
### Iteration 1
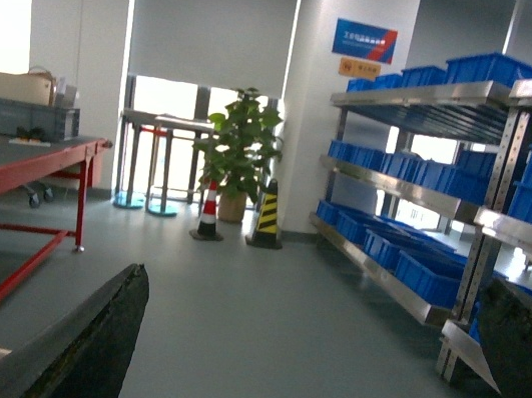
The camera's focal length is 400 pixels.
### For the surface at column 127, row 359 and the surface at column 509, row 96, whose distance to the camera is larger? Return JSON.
{"value": "surface at column 509, row 96"}


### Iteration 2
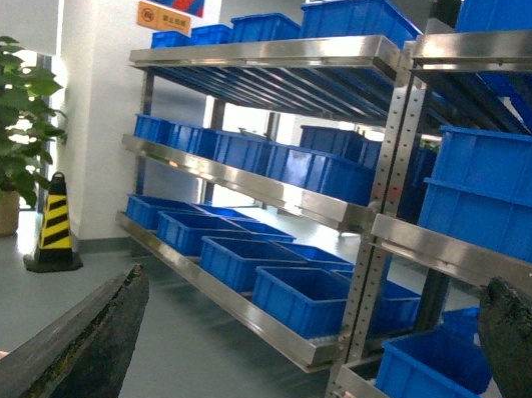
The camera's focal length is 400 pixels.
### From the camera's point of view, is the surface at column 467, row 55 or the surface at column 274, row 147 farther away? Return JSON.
{"value": "surface at column 274, row 147"}

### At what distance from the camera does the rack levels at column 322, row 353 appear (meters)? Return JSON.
{"value_m": 1.51}


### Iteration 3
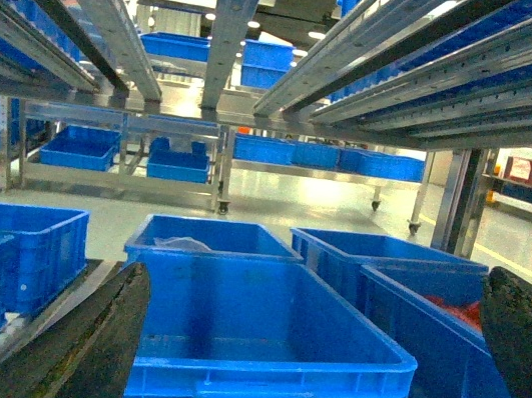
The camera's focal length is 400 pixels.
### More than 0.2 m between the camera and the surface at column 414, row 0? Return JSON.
{"value": true}

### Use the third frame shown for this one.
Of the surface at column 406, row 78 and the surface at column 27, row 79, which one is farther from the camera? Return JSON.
{"value": "surface at column 27, row 79"}

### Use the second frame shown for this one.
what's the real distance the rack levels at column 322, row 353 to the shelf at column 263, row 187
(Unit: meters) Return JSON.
{"value_m": 0.70}


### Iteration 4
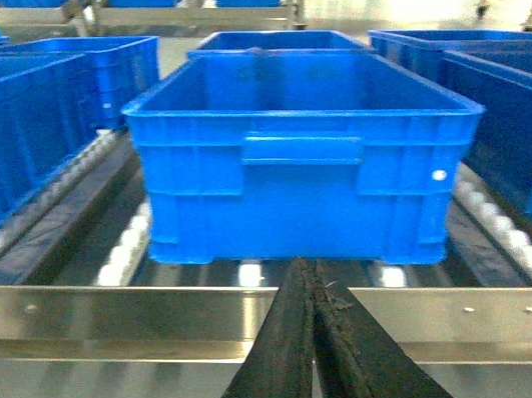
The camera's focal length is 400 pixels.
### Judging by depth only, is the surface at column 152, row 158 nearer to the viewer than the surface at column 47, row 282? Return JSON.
{"value": true}

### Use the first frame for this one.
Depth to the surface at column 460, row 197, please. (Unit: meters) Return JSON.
{"value_m": 2.06}

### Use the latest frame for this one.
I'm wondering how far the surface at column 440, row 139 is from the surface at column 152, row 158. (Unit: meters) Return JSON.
{"value_m": 0.26}

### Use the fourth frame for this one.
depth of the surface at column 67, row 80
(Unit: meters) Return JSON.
{"value_m": 0.69}

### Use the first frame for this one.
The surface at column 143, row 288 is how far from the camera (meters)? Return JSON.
{"value_m": 0.10}

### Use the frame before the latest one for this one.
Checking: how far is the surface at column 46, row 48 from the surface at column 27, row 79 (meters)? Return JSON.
{"value_m": 0.36}

